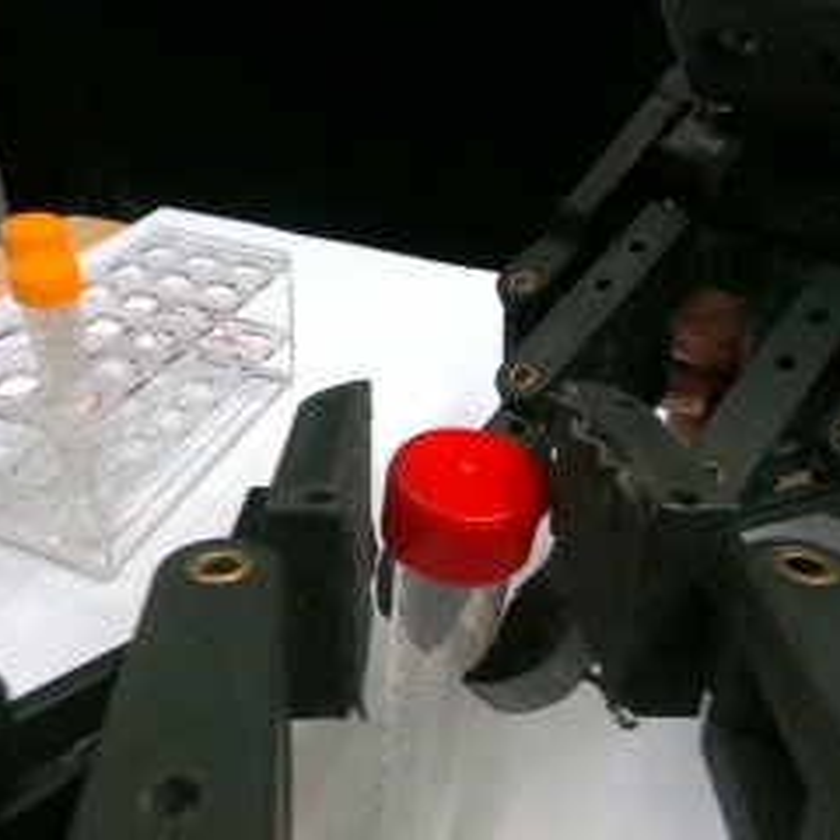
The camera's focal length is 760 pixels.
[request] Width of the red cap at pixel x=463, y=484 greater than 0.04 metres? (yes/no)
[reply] No
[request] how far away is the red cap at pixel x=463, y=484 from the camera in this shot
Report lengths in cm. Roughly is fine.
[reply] 10
